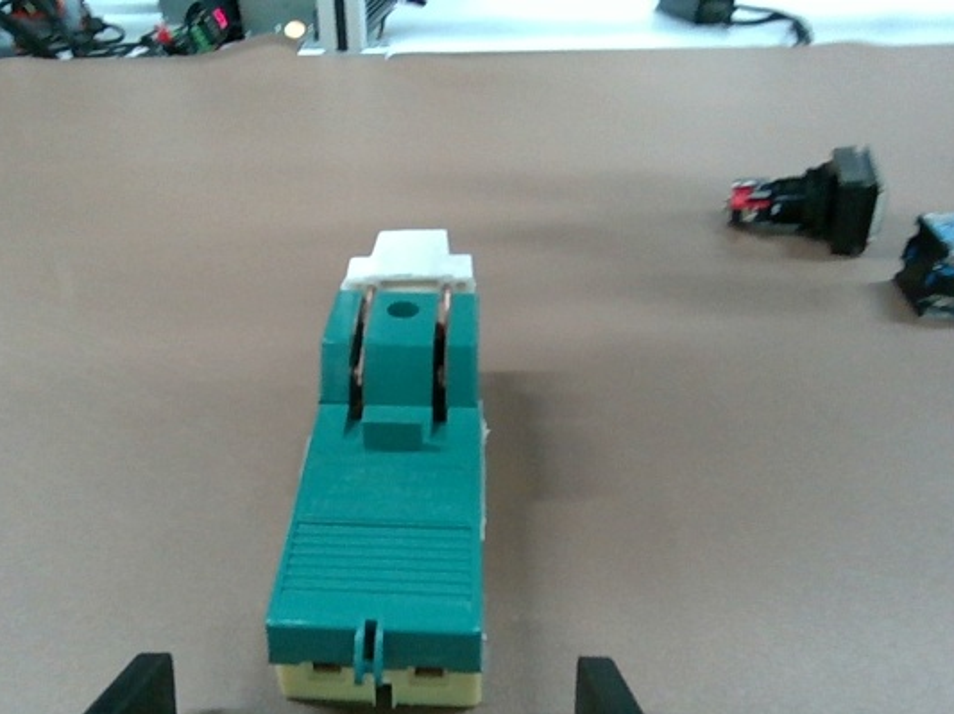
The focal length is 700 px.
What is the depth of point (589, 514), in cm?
19.6
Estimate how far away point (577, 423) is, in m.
0.23
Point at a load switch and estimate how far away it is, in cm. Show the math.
Pixel: (385, 521)
Edge pixels: (302, 467), (483, 469)
Size in the image = √((483 − 302)² + (469 − 467)²) = 181 px
Physical size ≈ 4.3 cm
Depth = focal length × physical size / size in the image = 700 × 4.3 / 181 = 16.6 cm
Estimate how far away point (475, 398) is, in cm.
18.1
